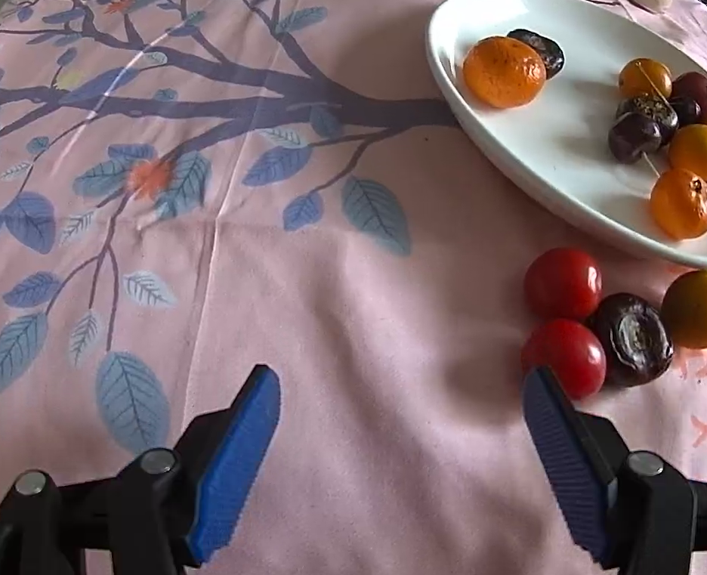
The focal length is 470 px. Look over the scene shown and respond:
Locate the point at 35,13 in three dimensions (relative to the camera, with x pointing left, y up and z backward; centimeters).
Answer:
(30.3, 23.8, -29.6)

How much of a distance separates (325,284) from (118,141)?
0.466 feet

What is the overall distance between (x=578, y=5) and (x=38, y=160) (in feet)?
1.283

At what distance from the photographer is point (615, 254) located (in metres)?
0.199

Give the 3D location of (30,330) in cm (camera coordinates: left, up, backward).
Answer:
(13.7, -2.1, -16.1)

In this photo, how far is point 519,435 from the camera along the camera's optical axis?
0.510 ft

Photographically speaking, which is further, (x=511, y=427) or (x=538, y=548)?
(x=511, y=427)

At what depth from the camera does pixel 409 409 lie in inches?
6.25

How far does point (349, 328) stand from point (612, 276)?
4.92 inches

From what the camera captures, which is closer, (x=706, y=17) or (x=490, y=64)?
(x=490, y=64)

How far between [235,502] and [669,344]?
0.171m

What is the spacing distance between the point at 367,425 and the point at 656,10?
1.798 feet

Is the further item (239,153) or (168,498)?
(239,153)

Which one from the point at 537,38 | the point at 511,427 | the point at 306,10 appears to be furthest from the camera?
the point at 306,10

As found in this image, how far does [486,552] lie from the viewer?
0.438 feet

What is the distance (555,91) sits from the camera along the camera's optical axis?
0.253 m

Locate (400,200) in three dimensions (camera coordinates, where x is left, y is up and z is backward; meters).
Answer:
(-0.021, 0.039, -0.206)

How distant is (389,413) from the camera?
0.518ft

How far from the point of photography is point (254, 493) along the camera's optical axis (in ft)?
0.462

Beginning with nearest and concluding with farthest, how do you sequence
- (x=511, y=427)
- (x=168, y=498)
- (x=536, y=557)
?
1. (x=168, y=498)
2. (x=536, y=557)
3. (x=511, y=427)

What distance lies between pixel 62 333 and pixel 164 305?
0.155ft

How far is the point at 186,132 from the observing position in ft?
0.727

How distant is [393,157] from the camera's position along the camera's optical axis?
22.0 centimetres
